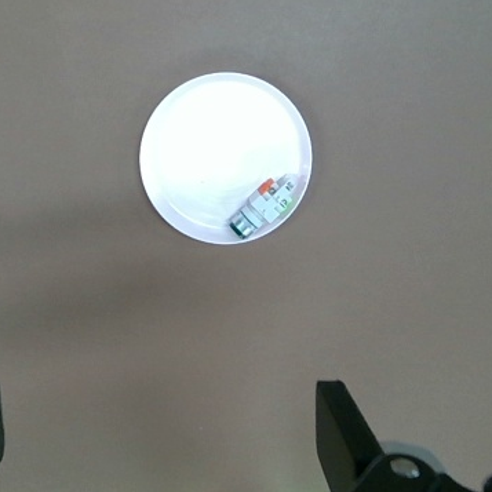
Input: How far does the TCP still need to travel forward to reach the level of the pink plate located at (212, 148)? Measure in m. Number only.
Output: 0.433
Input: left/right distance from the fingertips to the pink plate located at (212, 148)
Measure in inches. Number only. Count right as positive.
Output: +1.4
